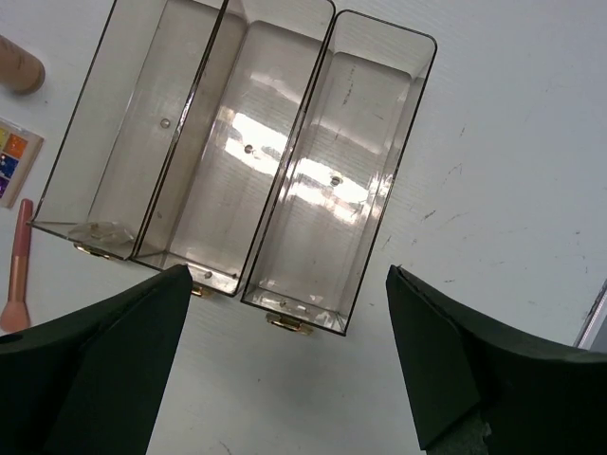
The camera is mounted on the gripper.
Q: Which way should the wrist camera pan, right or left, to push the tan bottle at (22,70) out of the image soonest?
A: right
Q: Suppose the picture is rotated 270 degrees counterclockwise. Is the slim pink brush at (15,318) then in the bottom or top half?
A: top
